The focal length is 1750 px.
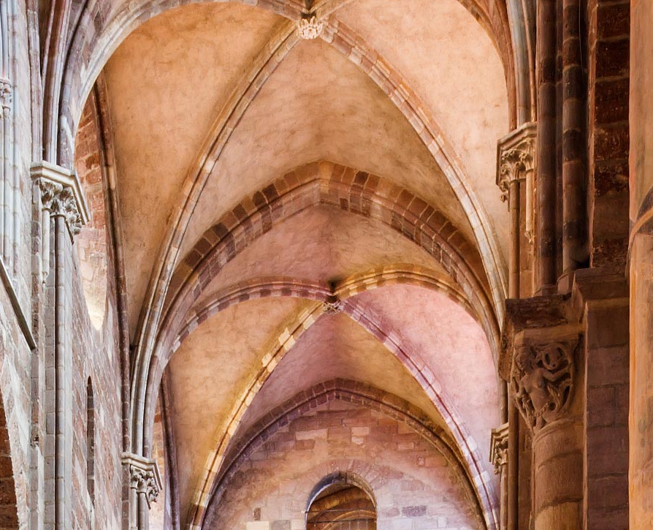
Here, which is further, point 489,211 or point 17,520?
point 489,211

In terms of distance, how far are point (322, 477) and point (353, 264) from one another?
3576 mm

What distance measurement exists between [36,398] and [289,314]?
32.0 ft

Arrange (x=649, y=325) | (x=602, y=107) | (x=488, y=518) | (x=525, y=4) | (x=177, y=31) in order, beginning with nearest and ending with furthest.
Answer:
1. (x=649, y=325)
2. (x=602, y=107)
3. (x=525, y=4)
4. (x=177, y=31)
5. (x=488, y=518)

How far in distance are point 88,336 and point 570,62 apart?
6833mm

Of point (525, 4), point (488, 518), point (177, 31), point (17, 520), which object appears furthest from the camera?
point (488, 518)

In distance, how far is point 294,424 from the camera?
23.5m

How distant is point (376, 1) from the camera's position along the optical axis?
55.5 ft

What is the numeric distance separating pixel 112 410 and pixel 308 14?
427cm

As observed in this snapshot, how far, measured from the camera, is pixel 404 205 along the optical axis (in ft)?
62.5

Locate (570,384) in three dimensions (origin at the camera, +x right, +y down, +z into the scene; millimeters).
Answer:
(1214, 592, 8701)

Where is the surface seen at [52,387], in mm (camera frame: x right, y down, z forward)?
(-1954, 877, 12475)

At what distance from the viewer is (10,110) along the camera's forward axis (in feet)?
39.8

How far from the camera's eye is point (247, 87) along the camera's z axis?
17505 millimetres

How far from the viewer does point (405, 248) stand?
20150 mm

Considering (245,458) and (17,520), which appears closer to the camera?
(17,520)

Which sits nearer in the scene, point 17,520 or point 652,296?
point 652,296

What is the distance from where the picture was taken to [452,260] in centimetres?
1861

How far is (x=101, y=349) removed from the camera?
1626 cm

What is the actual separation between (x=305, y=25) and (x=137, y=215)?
2.70 m

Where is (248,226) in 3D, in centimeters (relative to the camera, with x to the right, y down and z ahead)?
(-85, -42, 1913)

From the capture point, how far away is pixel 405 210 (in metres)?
19.0

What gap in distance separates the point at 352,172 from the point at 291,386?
185 inches
